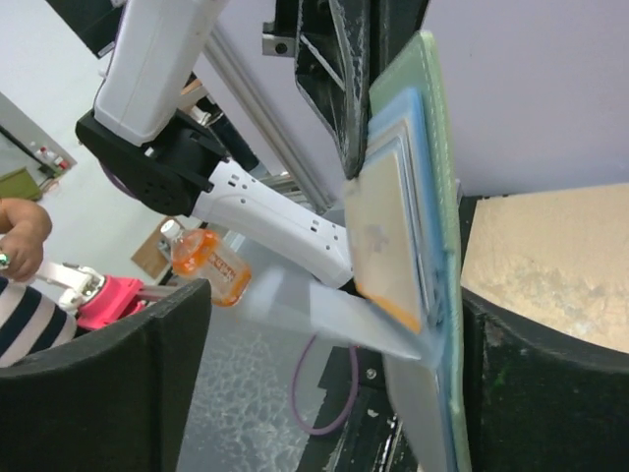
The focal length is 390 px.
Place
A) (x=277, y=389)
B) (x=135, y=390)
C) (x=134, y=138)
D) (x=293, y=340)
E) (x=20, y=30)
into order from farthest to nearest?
1. (x=20, y=30)
2. (x=293, y=340)
3. (x=277, y=389)
4. (x=134, y=138)
5. (x=135, y=390)

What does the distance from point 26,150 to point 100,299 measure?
2009 mm

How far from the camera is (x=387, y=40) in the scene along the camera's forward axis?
0.491ft

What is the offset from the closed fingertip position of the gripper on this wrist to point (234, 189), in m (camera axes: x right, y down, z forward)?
(-0.091, -0.071, 0.262)

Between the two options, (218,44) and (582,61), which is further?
(218,44)

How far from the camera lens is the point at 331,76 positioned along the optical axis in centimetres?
17.6

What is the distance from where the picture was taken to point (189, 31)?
0.280 m

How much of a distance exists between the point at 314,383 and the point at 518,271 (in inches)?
12.90

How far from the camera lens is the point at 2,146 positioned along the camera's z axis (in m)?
2.291

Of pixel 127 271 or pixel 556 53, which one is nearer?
pixel 556 53

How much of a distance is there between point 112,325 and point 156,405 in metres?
0.024

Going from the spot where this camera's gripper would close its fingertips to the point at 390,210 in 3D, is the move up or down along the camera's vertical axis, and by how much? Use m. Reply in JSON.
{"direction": "up", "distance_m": 0.025}

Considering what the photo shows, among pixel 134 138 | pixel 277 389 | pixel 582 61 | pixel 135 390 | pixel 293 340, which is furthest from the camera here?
pixel 293 340

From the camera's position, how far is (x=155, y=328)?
98 mm

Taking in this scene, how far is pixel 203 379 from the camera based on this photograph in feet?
2.270

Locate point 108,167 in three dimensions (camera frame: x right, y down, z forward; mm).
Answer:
(-211, -73, 379)

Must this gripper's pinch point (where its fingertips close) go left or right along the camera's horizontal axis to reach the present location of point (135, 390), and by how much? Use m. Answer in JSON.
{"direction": "left", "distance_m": 0.042}

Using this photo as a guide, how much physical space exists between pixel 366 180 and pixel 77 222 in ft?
9.219

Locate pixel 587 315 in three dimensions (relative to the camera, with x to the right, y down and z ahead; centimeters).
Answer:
(30.6, 8.5, 43.9)

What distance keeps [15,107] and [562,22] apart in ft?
9.244

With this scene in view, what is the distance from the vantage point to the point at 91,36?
98.5 centimetres

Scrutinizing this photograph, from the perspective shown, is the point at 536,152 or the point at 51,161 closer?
the point at 536,152

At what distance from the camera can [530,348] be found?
0.256ft

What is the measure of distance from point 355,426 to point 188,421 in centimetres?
31.5

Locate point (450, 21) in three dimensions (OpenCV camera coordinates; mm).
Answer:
(169, -286, 497)

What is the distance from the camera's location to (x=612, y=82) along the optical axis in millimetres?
479

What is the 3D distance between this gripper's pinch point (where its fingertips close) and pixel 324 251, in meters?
0.296
